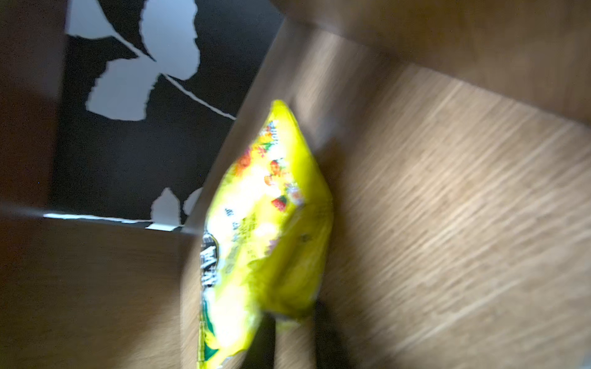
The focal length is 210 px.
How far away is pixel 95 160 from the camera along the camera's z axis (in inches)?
9.89

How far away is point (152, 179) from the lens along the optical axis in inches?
11.44

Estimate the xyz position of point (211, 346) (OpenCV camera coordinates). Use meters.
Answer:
(-0.051, 0.093, 0.125)

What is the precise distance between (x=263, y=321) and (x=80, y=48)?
12.19 inches

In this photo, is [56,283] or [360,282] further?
[56,283]

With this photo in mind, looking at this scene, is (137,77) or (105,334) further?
(137,77)

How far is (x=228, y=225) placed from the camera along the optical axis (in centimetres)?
14.1

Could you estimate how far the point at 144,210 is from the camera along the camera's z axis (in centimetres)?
29.8

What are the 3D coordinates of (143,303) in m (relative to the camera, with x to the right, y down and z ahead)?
(-0.145, 0.106, 0.195)

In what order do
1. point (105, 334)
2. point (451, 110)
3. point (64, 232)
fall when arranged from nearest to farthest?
point (451, 110), point (105, 334), point (64, 232)

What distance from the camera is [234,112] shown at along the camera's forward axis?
1.039 ft

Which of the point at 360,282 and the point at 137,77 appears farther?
the point at 137,77

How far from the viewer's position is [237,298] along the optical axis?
118 millimetres

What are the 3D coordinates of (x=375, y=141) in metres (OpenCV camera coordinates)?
(0.036, -0.018, 0.095)

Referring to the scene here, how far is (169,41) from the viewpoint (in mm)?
251

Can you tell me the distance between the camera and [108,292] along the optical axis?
0.606ft

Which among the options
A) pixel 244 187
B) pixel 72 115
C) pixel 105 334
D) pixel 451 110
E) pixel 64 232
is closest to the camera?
pixel 451 110

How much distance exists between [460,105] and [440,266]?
51 mm

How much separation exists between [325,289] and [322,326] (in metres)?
0.026

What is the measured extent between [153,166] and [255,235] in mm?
242

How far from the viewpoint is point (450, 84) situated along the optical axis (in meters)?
0.076

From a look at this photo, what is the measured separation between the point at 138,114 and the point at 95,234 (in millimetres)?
138

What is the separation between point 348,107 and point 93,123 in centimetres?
29.2
